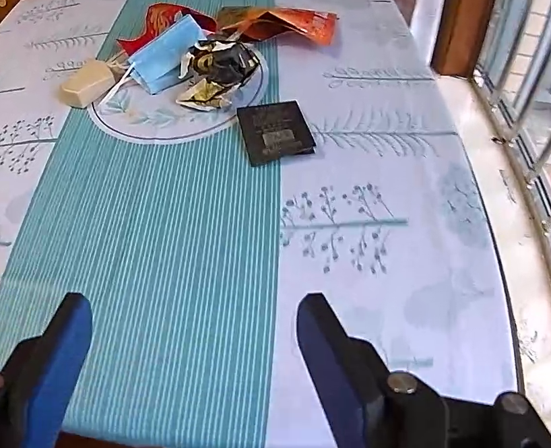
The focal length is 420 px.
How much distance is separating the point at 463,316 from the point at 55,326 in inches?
10.99

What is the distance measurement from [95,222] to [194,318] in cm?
12.2

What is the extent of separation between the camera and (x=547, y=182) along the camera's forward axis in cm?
73.1

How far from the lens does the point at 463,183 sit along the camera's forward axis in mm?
347

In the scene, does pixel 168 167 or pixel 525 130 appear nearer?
pixel 168 167

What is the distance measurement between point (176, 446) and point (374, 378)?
20.8 cm

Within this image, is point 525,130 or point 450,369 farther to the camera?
point 525,130

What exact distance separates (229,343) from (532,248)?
0.696 meters

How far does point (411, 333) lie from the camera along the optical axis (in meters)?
0.277

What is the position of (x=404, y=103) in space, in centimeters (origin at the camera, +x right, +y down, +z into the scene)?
(13.8, -12.0, 40.2)

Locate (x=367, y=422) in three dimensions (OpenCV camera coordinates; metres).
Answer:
(0.020, 0.039, 0.074)

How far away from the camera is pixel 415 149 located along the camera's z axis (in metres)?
0.368

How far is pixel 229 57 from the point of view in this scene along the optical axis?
14.17 inches

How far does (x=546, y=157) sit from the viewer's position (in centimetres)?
69.4

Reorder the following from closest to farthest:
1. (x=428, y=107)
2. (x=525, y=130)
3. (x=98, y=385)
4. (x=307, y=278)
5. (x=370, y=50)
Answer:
1. (x=98, y=385)
2. (x=307, y=278)
3. (x=428, y=107)
4. (x=370, y=50)
5. (x=525, y=130)

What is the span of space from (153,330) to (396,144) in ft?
0.870

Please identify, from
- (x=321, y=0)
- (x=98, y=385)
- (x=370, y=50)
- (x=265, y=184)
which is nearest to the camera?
(x=98, y=385)

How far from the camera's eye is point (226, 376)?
10.26 inches

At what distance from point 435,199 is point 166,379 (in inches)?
10.09

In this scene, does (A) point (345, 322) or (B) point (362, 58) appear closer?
(A) point (345, 322)

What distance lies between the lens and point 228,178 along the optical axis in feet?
1.140

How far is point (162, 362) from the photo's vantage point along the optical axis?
0.865 feet

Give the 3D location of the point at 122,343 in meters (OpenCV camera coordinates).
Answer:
(-0.105, 0.086, 0.269)
